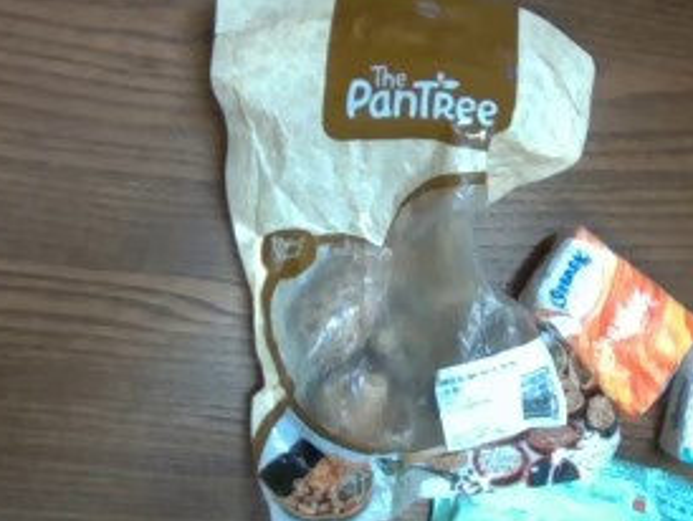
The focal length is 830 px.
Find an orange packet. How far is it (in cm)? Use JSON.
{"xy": [600, 302], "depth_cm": 34.7}
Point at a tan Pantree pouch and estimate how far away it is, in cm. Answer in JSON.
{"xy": [403, 89], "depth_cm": 28.7}
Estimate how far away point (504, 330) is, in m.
0.306
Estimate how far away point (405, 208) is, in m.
0.307
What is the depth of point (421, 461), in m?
0.321
